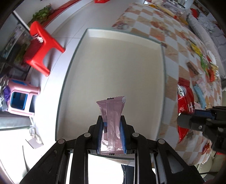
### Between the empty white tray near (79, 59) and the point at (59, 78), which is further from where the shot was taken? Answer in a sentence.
Checking the point at (59, 78) against the empty white tray near (79, 59), the farther from the camera turns out to be the point at (59, 78).

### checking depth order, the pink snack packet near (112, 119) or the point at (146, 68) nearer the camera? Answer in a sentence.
Of the point at (146, 68) and the pink snack packet near (112, 119), the one nearer the lens is the pink snack packet near (112, 119).

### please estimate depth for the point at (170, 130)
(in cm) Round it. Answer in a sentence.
Seen from the camera, the point at (170, 130) lies at a depth of 18 centimeters.

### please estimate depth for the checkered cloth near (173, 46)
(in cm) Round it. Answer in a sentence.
Along the camera's viewing axis, the checkered cloth near (173, 46) is 22 centimeters out.

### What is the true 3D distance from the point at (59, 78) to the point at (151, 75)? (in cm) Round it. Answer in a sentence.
The distance from the point at (59, 78) to the point at (151, 75) is 90 centimeters.

